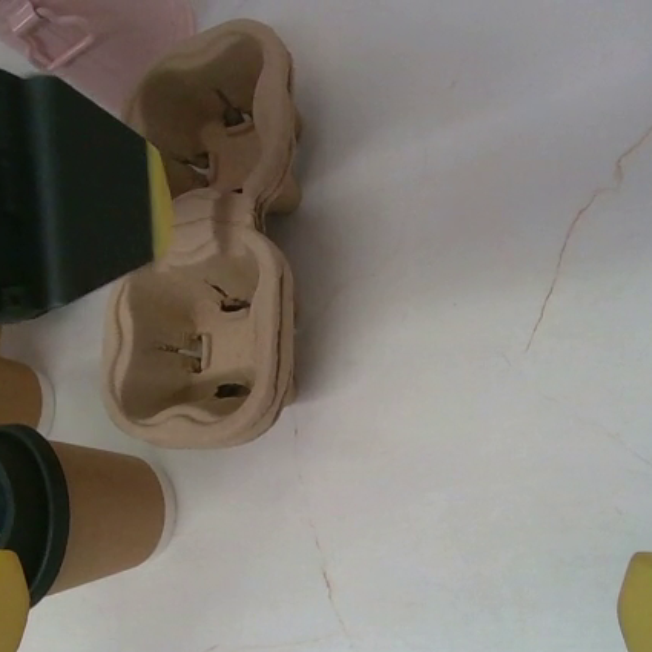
Input: To hold on to the lid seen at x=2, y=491 for as long as possible while panning, which way should the camera go, right or left?
Output: Left
Input: If only the right half of the picture were kept, would the lid be cropped out?
Output: Yes
Input: The brown cup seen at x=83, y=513 gets reached by a sideways scan starting at the image centre if the scan goes which way, right or left?
Output: Left
Input: From the wrist camera's view, on which side of the gripper, right or left, could another object sit while sharing the brown cup's side?
Output: Left
